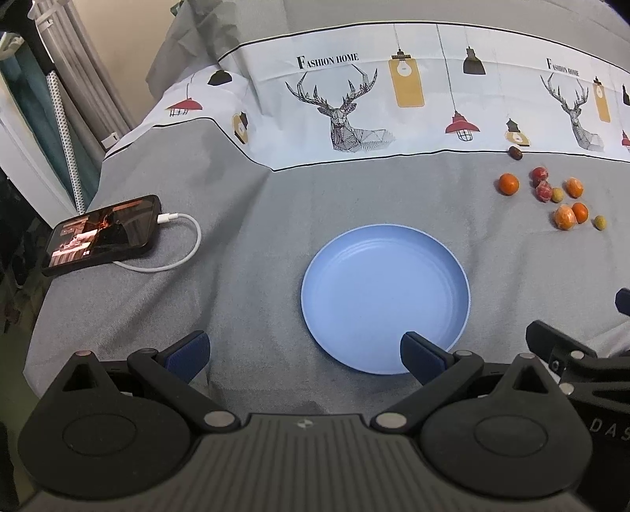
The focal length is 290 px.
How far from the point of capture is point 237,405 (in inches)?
11.17

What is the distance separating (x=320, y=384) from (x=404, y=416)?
24.8 centimetres

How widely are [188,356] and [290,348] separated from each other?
0.217 m

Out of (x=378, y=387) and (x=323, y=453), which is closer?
(x=323, y=453)

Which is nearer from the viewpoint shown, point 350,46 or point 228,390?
point 228,390

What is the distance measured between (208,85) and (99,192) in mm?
319

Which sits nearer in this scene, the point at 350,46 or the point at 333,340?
the point at 333,340

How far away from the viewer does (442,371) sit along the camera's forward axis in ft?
0.321

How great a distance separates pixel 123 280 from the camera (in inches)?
9.69

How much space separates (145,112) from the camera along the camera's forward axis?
81.4cm

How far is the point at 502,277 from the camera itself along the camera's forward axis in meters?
0.329

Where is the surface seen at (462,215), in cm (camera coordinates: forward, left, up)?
(40.5, -24.1, 7.5)

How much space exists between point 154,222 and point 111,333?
0.121m

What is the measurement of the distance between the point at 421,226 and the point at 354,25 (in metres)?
0.453

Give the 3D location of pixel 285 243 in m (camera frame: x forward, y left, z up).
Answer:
(0.429, 0.031, 0.030)

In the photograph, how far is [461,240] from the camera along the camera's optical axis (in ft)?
1.247

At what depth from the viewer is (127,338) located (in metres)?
0.214

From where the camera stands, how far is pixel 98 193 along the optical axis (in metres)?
0.344

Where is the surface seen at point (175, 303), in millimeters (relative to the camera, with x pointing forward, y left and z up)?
(278, 135, -41)

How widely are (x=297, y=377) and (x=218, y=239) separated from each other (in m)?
0.197

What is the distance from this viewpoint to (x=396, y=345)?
313 millimetres

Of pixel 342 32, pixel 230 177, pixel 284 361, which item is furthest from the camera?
pixel 342 32

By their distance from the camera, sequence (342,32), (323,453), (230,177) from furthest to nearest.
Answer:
(342,32) → (230,177) → (323,453)
